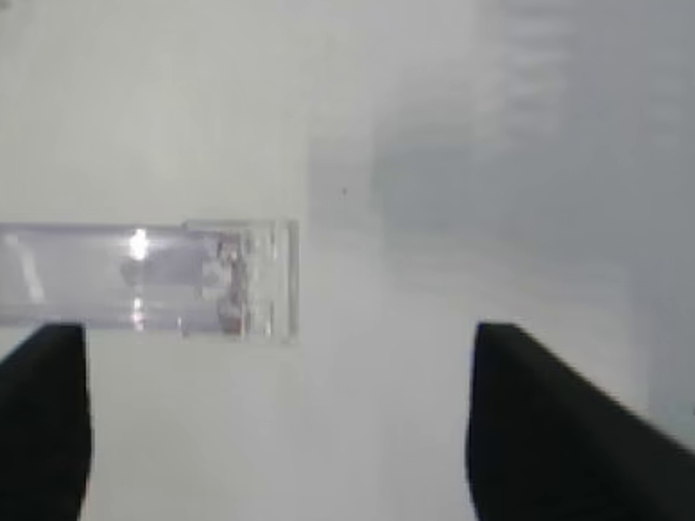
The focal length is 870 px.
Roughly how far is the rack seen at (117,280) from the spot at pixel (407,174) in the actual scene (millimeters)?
About 103 millimeters.
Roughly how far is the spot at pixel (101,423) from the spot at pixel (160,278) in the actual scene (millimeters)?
About 57 millimeters.
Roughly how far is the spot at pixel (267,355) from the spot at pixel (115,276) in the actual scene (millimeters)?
About 58 millimeters.
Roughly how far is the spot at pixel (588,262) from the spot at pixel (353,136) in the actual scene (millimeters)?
About 84 millimeters.
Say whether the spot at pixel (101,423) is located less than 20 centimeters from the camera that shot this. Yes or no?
No.
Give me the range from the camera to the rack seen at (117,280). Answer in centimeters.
About 29.1 centimeters.
